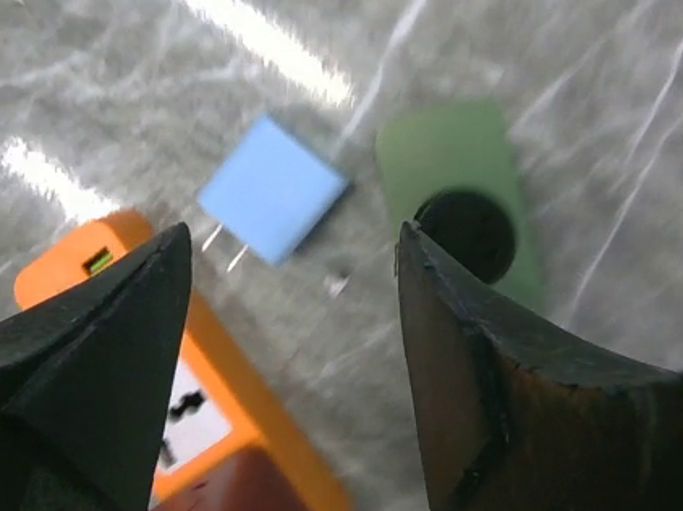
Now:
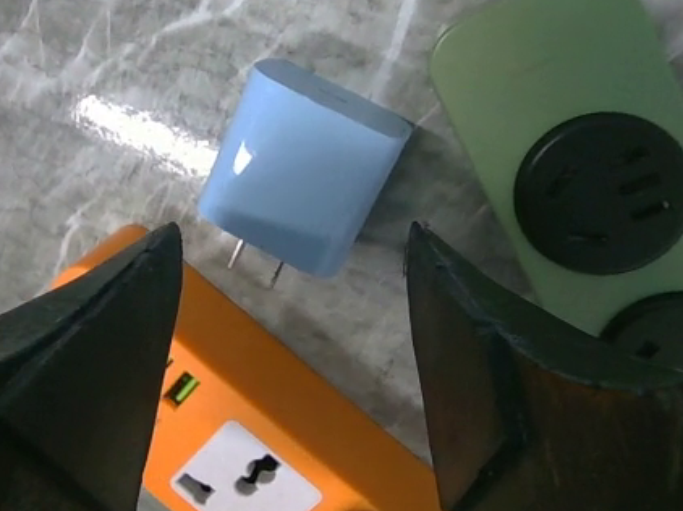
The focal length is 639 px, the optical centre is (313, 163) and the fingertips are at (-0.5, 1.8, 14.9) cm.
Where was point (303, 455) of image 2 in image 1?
[225, 394]
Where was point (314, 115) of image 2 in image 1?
[294, 154]
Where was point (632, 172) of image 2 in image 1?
[482, 230]
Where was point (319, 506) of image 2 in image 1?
[226, 438]
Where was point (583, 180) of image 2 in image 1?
[453, 229]
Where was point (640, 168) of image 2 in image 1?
[486, 229]
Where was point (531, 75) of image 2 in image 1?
[434, 158]
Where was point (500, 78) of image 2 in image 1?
[416, 155]
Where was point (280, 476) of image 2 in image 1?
[203, 410]
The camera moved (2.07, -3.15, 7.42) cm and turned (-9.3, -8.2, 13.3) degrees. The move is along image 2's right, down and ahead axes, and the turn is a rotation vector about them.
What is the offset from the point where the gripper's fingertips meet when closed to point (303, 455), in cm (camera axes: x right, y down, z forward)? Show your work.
Same point in image 1: (225, 394)
Lens distortion: small
Without the rotation = (225, 394) rotated by (9.3, 8.2, -13.3) degrees = (359, 285)
Disparity in y = 285 - 455 = -170 px
Pixels from centre = 285 - 163 = 122 px
Depth = (focal length * move down - pixels from centre * move ahead) / disparity = (639 * (-3.15) - 122 * 7.42) / (-170) = (-2012.85 - 905.24) / (-170) = -2918.09 / (-170) = 17.2 cm
Right of the camera = (x - centre x) * depth / focal length = (303 - 313) * 17.2 / 639 = -0.3 cm
Down from the camera = (y - centre y) * depth / focal length = (455 - 163) * 17.2 / 639 = 7.9 cm
Offset = (right, down, depth) - fingertips = (-0.3, 7.9, 17.2) - (-0.5, 1.8, 14.9) = (0.2, 6.1, 2.3) cm
Is that point where the fingertips would close? no
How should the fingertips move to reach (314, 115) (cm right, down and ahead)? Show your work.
Same point in image 1: (294, 154)
Lens distortion: small
Without the rotation = (294, 154) rotated by (9.3, 8.2, -13.3) degrees = (372, 44)
Disparity in y = 44 - 115 = -71 px
Pixels from centre = 44 - 163 = -119 px
Depth = (focal length * move down - pixels from centre * move ahead) / disparity = (639 * (-3.15) - (-119) * 7.42) / (-71) = (-2012.85 - (-882.98)) / (-71) = -1129.87 / (-71) = 15.9 cm
Right of the camera = (x - centre x) * depth / focal length = (314 - 313) * 15.9 / 639 = 0.0 cm
Down from the camera = (y - centre y) * depth / focal length = (115 - 163) * 15.9 / 639 = -1.2 cm
Offset = (right, down, depth) - fingertips = (0.0, -1.2, 15.9) - (-0.5, 1.8, 14.9) = (0.5, -3.0, 1.0) cm
Is that point where the fingertips would close? no
